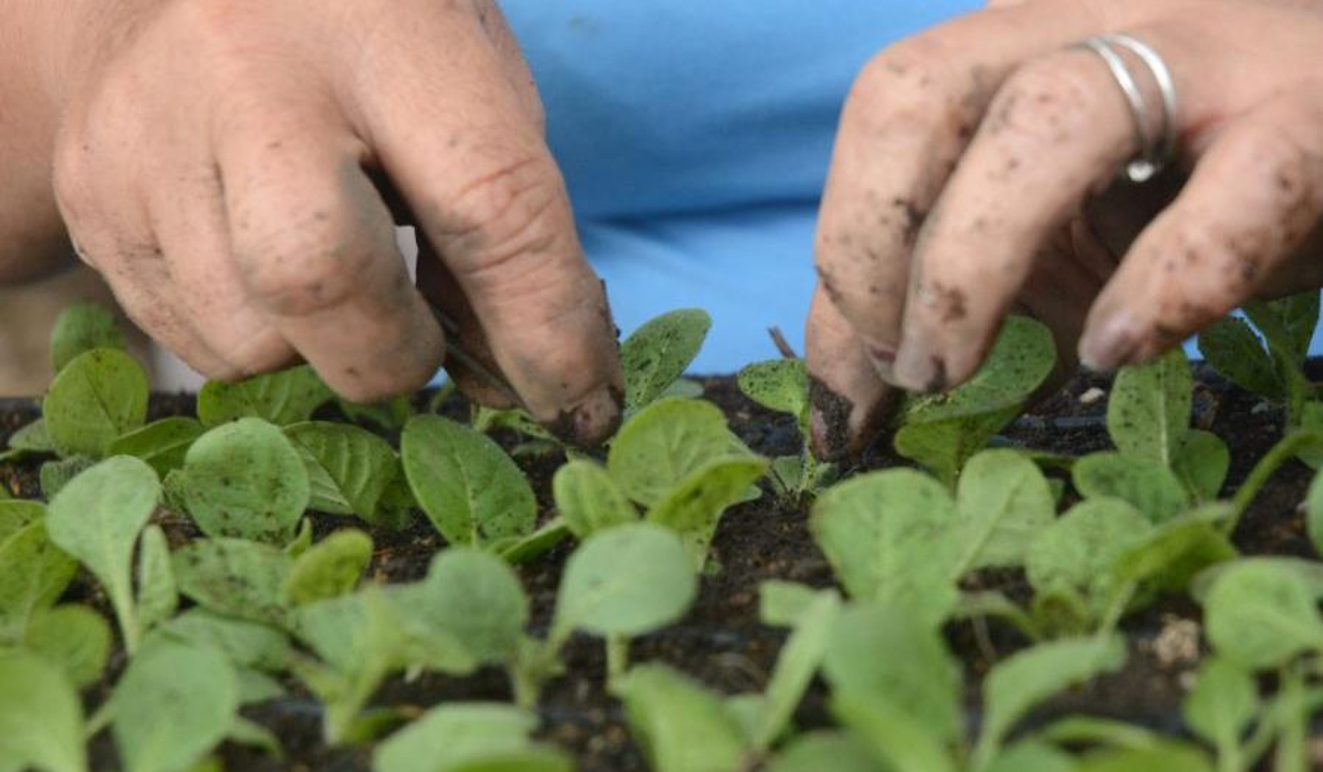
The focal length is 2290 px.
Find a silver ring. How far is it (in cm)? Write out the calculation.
Position in the image: (1138, 105)
Endpoints: (1122, 36), (1162, 169)
Span in pixels = √((1162 - 1122)² + (169 - 36)²) = 139 px
True span ≈ 2.0 cm
Distance from the camera = focal length × true span / span in pixels = 2290 × 2.0 / 139 = 32.9 cm
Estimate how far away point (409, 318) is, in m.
0.37
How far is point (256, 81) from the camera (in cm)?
37.4
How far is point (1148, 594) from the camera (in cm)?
29.2
